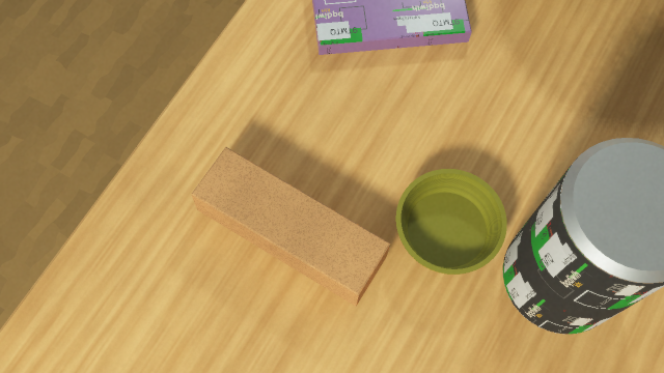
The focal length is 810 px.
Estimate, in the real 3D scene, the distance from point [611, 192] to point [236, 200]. 19.6cm
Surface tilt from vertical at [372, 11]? 90 degrees
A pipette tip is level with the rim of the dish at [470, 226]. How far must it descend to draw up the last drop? 1.6cm
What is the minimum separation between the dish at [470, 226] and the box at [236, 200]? 0.7cm
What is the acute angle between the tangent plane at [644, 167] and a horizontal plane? 0 degrees
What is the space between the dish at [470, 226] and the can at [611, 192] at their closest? 0.5cm
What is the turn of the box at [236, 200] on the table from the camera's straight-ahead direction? 62 degrees
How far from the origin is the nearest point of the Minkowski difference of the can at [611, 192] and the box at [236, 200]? 6.5cm
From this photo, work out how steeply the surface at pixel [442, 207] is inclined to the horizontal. 0 degrees
